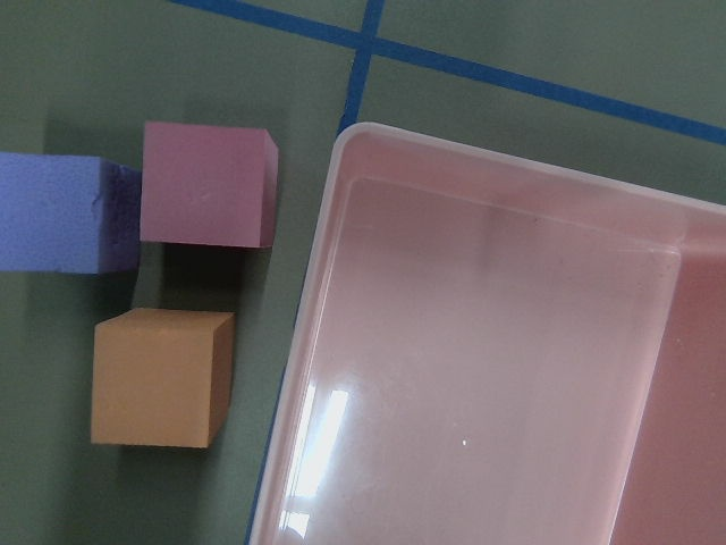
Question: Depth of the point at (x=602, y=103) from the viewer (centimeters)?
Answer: Approximately 33 cm.

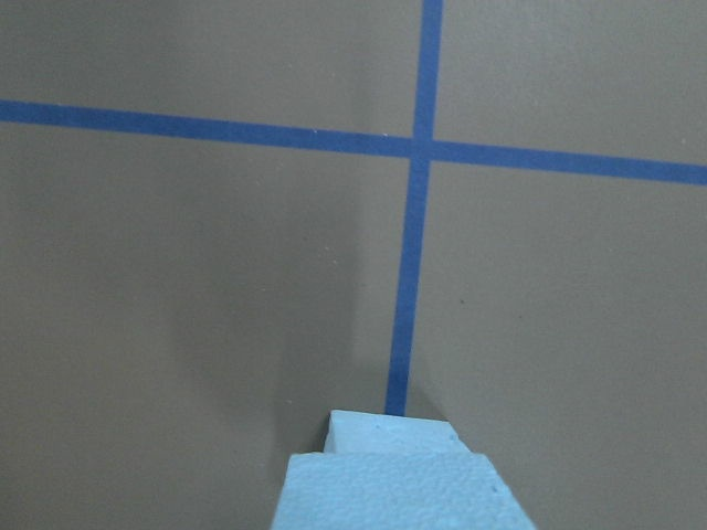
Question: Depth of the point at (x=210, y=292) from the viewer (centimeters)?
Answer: Approximately 24 cm.

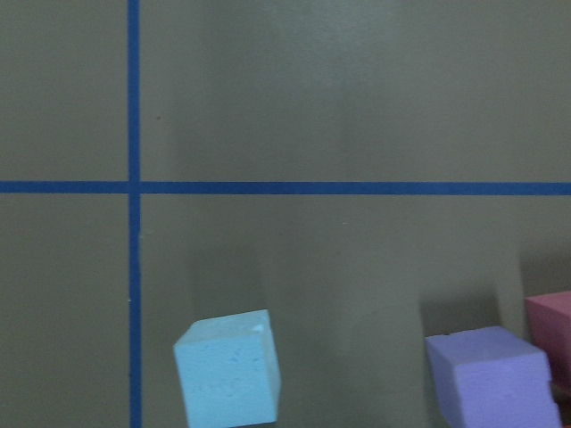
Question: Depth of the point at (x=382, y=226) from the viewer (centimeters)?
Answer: Approximately 32 cm.

